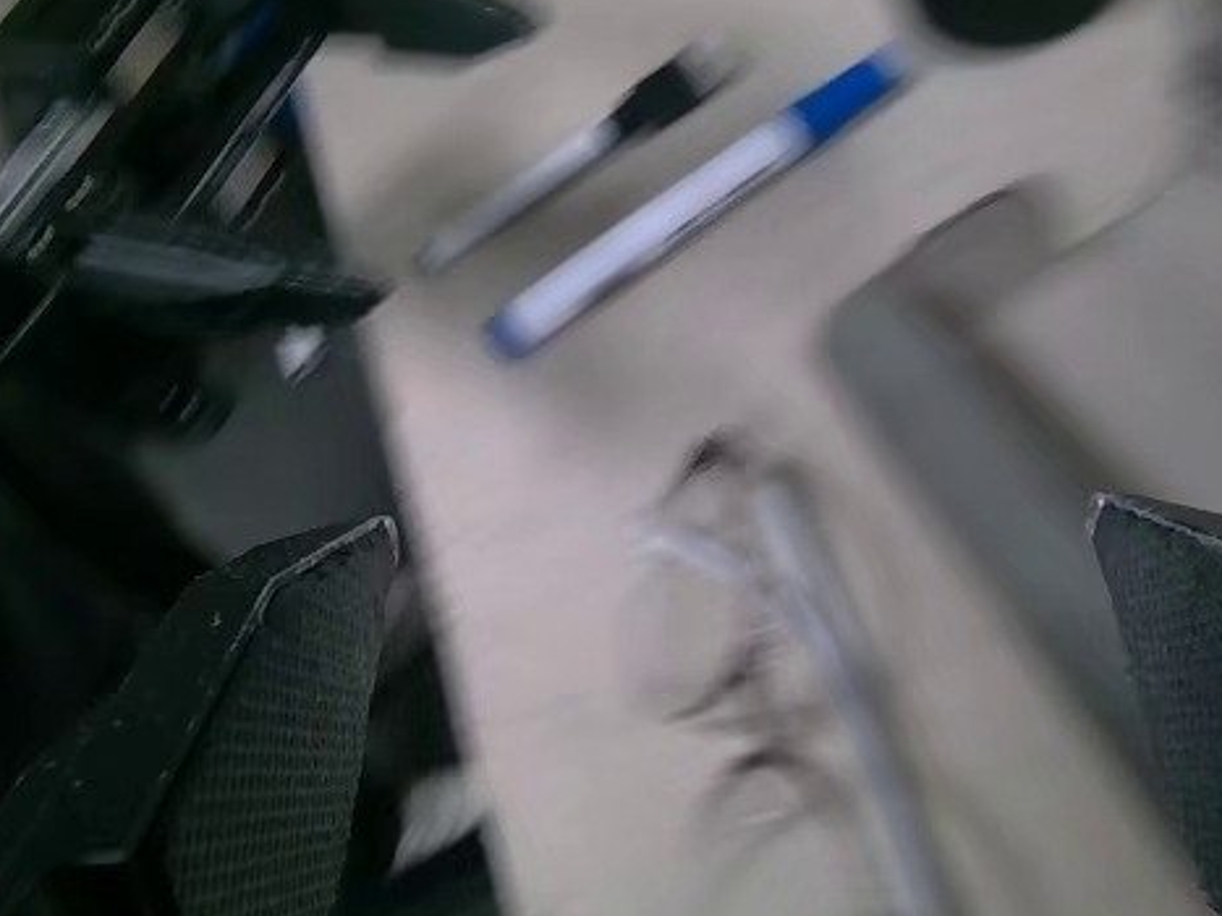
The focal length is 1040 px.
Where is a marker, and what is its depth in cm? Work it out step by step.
Pixel: (786, 137)
Edge pixels: (491, 347), (895, 58)
Apparent size = √((895 - 491)² + (347 - 58)²) = 497 px
Physical size ≈ 13.6 cm
Distance = focal length · physical size / apparent size = 1040 · 13.6 / 497 = 28.5 cm
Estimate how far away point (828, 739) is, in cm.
19.0
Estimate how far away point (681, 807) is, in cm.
19.8
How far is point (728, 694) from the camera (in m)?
0.205
